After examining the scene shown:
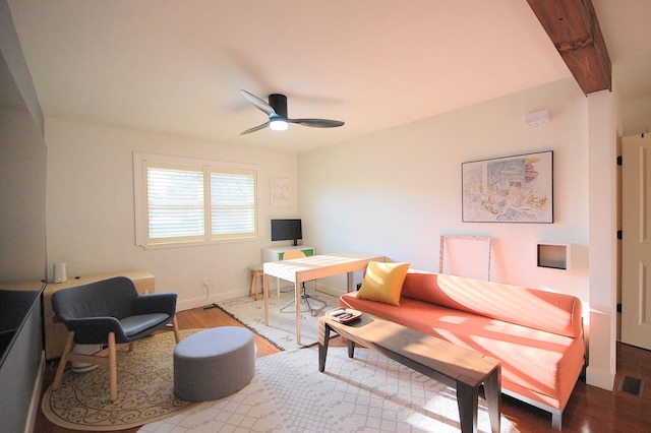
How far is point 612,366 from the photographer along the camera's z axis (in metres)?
2.26

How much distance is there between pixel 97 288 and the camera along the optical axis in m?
2.75

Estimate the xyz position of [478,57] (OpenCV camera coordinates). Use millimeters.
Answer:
(1115, -1159, 2146)

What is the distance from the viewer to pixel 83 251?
350 centimetres

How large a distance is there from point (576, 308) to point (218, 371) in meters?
2.69

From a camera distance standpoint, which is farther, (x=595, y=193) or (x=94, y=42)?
(x=595, y=193)

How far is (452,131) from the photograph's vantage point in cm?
330

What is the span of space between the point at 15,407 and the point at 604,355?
12.5 ft

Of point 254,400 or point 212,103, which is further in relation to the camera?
point 212,103

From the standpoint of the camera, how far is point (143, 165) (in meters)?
3.90

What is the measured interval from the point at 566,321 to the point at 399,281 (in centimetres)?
134

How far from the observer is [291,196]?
215 inches

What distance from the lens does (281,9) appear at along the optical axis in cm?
161

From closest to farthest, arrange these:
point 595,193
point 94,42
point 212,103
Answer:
point 94,42 → point 595,193 → point 212,103

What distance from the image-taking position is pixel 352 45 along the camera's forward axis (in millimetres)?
1967

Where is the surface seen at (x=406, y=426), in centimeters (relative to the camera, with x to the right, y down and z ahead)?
(51, 132, 185)

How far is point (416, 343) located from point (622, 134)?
3195 mm

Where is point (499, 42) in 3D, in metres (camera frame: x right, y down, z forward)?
(1.16, -1.16, 1.95)

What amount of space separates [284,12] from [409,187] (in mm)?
2586

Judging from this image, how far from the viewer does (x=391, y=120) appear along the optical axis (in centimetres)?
360

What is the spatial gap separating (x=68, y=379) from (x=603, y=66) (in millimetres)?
4640

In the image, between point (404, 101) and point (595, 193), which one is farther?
point (404, 101)

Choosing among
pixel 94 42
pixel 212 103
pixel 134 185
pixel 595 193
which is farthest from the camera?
pixel 134 185
